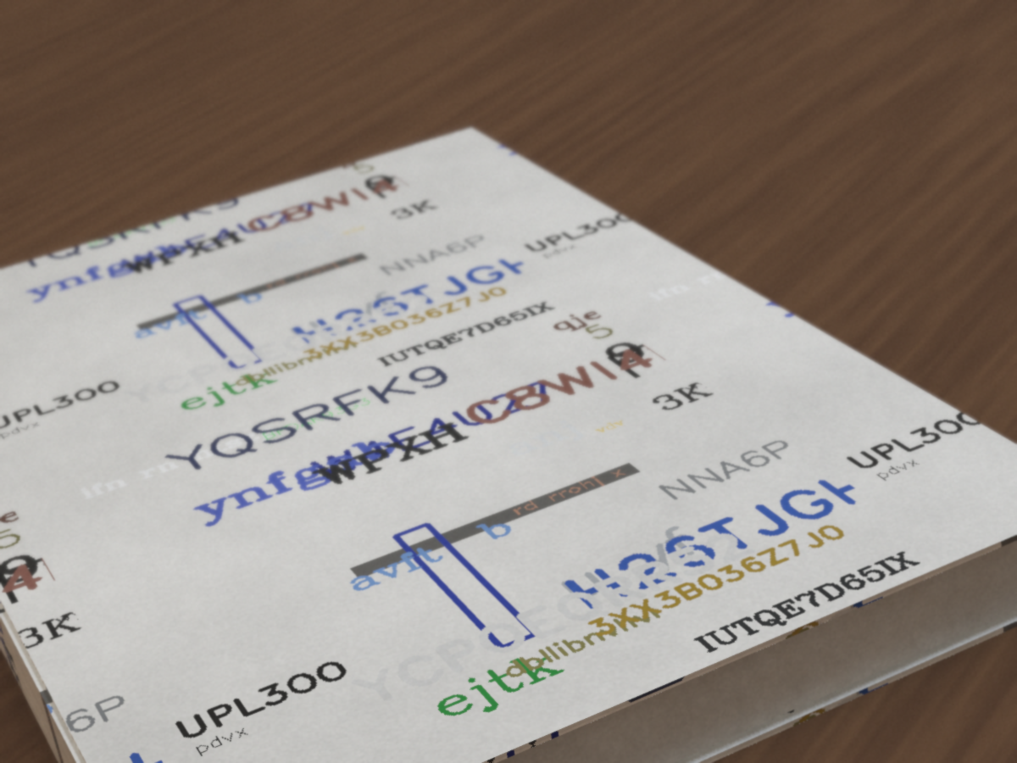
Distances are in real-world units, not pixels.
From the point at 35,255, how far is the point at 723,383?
207 millimetres

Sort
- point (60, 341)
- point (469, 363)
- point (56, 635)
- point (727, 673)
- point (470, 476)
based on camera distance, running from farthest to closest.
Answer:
point (60, 341), point (469, 363), point (470, 476), point (56, 635), point (727, 673)

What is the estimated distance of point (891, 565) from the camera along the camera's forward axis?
0.283m

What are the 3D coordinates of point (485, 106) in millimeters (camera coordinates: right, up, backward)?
(-6, 73, -529)

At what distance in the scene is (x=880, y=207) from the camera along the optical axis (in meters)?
0.435

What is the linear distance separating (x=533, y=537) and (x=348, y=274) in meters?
0.115

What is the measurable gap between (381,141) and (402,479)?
0.208 metres

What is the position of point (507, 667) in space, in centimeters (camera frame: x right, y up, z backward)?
(0.0, -3.9, -27.3)

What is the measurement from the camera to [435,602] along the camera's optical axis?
29.0 cm

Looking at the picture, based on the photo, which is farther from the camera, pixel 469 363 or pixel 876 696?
pixel 469 363

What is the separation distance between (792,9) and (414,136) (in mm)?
125

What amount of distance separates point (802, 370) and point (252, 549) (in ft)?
0.324

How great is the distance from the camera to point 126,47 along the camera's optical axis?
0.625 m

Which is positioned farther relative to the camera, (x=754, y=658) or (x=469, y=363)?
(x=469, y=363)

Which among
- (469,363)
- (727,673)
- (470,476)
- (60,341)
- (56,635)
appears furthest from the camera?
(60,341)

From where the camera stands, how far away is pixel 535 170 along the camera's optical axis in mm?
438

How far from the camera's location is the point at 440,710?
26.7cm

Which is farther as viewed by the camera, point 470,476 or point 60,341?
point 60,341

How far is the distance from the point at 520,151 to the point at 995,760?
26.1 centimetres

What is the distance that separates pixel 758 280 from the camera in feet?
1.347

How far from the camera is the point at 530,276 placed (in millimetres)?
388

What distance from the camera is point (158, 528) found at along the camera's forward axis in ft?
1.051

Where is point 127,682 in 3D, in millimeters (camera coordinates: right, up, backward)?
(-54, -43, -283)
